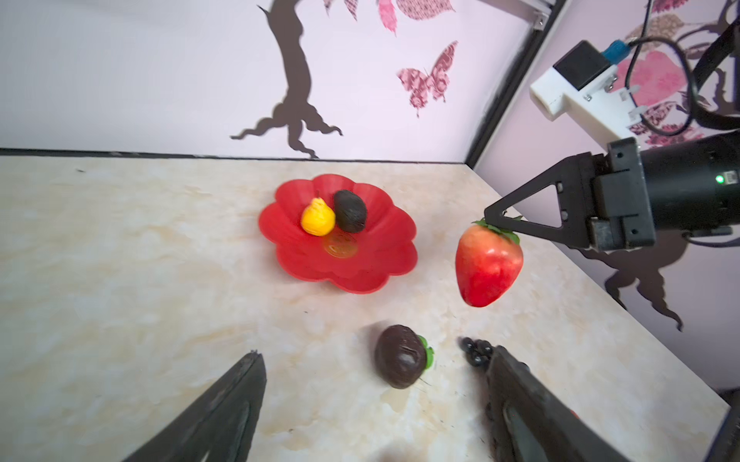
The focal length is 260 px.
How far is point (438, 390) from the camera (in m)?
0.322
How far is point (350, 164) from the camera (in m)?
0.660
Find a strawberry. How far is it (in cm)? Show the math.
Position in the image: (489, 258)
Endpoints: (468, 304), (501, 229)
Apparent span = √((501 - 468)² + (304 - 229)²) = 82 px
Real span ≈ 7.6 cm
Depth = focal length × real span / apparent span = 260 × 7.6 / 82 = 24.1 cm
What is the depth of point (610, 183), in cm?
16.7
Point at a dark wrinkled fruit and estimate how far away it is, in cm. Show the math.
Position in the image: (350, 210)
Endpoints: (349, 191), (351, 232)
Apparent span = √((351 - 349)² + (232 - 191)²) = 41 px
Real span ≈ 7.0 cm
Depth = focal length × real span / apparent span = 260 × 7.0 / 41 = 44.4 cm
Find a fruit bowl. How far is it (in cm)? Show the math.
Position in the image: (355, 260)
Endpoints: (261, 212), (416, 252)
Apparent span = √((416 - 261)² + (252 - 212)²) = 160 px
Real span ≈ 24.4 cm
Depth = focal length × real span / apparent span = 260 × 24.4 / 160 = 39.6 cm
